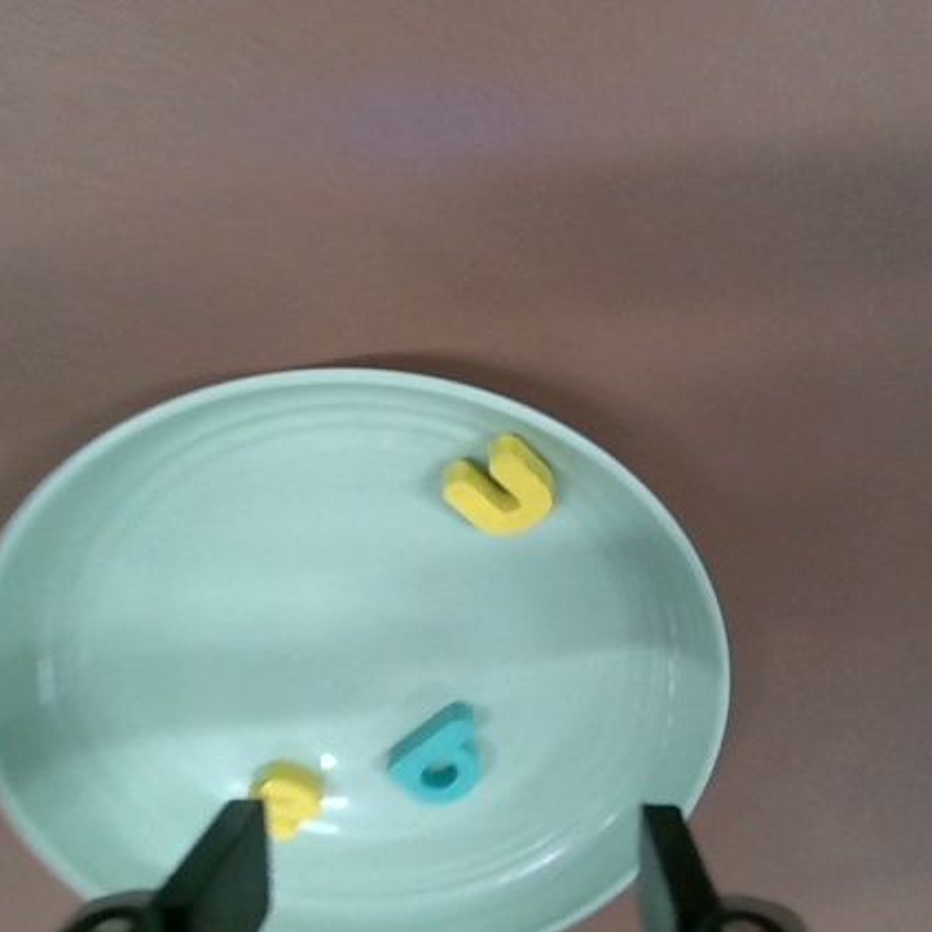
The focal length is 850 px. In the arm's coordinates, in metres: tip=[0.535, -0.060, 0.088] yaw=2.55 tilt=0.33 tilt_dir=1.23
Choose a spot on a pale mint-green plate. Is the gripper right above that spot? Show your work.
Pale mint-green plate: at (242, 583)
Spot straight below the gripper: (448, 620)
Gap right in the picture ≈ -0.055 m
Gap up in the picture ≈ 0.015 m
Picture right, in the arm's axes = (cos(yaw), sin(yaw)) = (cos(2.55), sin(2.55)) = (-0.830, 0.558)
Picture up, in the arm's axes = (-sin(yaw), cos(yaw)) = (-0.558, -0.830)
Move = gap right * picture right + gap up * picture up = -0.055 * (-0.830, 0.558) + 0.015 * (-0.558, -0.830) = (0.037, -0.043) m
New position = tip + move = (0.535, -0.060) + (0.037, -0.043) = (0.572, -0.103) m
Distance to move = sqrt(0.037^2 + (-0.043)^2) = 0.057 m
Lined up (within 0.02 m)? 0.057 >= 0.02, so no
